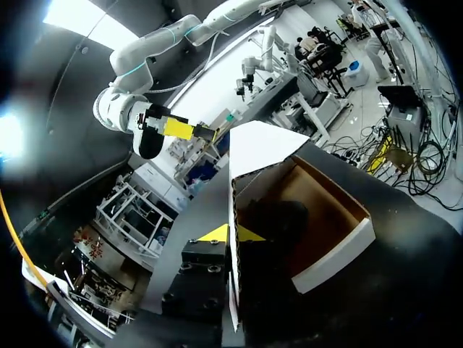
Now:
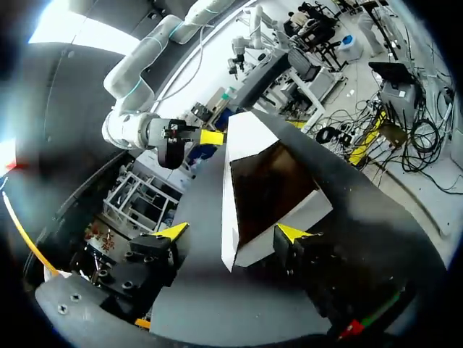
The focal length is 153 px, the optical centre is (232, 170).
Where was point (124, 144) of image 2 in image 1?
moved
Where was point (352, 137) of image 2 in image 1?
[357, 164]
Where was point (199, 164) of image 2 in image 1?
[197, 185]
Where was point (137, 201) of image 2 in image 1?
[131, 213]
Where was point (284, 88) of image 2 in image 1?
[290, 113]
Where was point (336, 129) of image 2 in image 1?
[341, 156]
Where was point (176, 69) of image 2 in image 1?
[184, 86]
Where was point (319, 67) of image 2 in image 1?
[326, 92]
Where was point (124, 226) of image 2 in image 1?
[115, 237]
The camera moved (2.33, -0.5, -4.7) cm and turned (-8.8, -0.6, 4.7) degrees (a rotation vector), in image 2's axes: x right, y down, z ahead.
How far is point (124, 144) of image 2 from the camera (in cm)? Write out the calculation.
Match in image 1: it moved, so can't triangulate
Estimated depth ≈ 35.1 cm
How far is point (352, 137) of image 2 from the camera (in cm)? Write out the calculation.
Match in image 1: (357, 164)
Lens distortion: too large to triangulate
Estimated depth ≈ 88.2 cm
